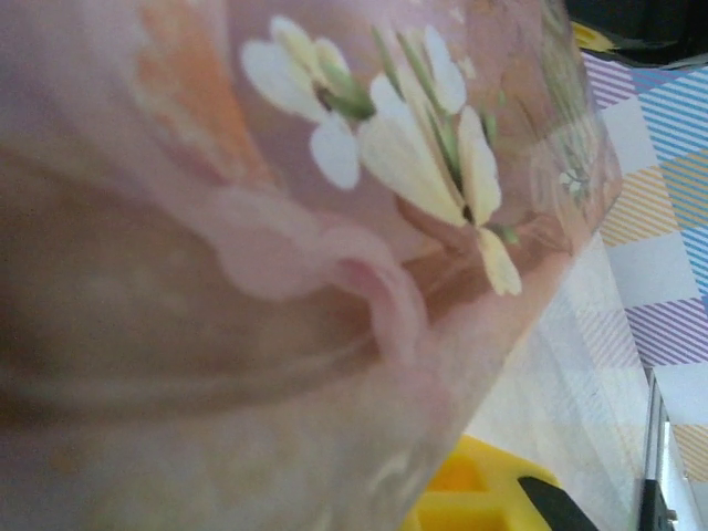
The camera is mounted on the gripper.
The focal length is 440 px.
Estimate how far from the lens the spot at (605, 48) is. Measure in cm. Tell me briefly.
Along the camera's viewing axis, the spot at (605, 48) is 15.3 centimeters out.
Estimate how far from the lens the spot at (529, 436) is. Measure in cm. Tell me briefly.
Along the camera's viewing axis, the spot at (529, 436) is 24.4 centimeters out.
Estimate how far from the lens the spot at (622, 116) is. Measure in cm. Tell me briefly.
Along the camera's viewing axis, the spot at (622, 116) is 53.9 centimeters out.
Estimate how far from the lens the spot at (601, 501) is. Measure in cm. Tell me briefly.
Along the camera's viewing axis, the spot at (601, 501) is 31.0 centimeters out.
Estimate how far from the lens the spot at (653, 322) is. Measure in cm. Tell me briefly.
Along the camera's viewing axis, the spot at (653, 322) is 57.6 centimeters out.
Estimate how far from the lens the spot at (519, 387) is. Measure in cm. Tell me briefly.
Along the camera's viewing axis, the spot at (519, 387) is 24.9 centimeters out.
